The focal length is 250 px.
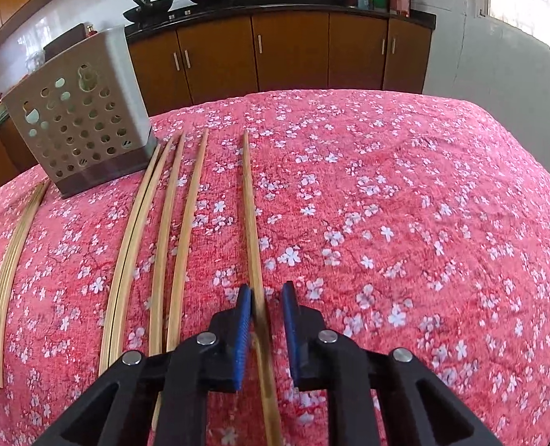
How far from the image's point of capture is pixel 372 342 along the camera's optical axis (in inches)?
4.16

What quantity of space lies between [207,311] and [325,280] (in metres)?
0.066

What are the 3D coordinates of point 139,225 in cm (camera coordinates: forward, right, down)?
(15.7, -9.7, 0.2)

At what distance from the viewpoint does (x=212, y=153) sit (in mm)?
215

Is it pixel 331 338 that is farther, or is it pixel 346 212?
pixel 346 212

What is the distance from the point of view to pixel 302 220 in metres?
0.159

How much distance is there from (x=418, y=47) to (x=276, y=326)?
1.780 metres

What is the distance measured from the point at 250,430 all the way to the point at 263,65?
1.399m

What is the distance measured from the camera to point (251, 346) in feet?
0.358

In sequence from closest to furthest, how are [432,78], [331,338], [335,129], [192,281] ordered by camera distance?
[331,338], [192,281], [335,129], [432,78]

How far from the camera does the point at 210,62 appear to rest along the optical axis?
104.5 centimetres

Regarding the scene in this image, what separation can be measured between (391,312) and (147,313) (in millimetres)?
137

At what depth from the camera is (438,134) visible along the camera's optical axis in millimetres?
244

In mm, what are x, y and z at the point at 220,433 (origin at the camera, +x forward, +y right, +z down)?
(81, -24, 98)

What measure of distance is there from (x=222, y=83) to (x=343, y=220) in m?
1.291

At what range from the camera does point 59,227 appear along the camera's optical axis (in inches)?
6.55

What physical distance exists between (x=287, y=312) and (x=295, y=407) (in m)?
0.049

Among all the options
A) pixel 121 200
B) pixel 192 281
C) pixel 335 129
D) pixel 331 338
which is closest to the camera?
pixel 331 338

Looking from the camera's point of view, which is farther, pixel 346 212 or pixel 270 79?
pixel 270 79

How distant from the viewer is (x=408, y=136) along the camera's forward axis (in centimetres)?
23.4

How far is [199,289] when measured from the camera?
13.1cm

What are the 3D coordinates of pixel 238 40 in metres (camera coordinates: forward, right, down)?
(0.982, -0.175, -0.926)

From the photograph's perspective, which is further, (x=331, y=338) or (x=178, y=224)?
(x=178, y=224)
